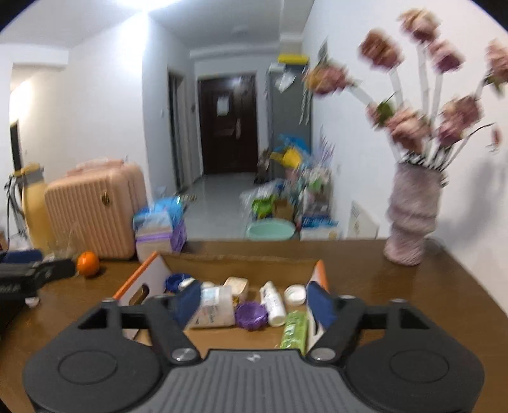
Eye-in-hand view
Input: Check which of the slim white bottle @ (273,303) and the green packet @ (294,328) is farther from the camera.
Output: slim white bottle
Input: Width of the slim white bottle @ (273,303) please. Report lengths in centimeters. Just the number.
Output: 3.2
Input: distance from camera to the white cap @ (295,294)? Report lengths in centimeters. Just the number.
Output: 40.9
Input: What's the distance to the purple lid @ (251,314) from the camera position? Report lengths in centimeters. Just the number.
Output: 36.1
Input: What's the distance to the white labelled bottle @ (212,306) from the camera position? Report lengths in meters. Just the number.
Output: 0.333
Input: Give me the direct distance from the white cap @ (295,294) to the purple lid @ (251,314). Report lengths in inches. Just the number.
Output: 3.6
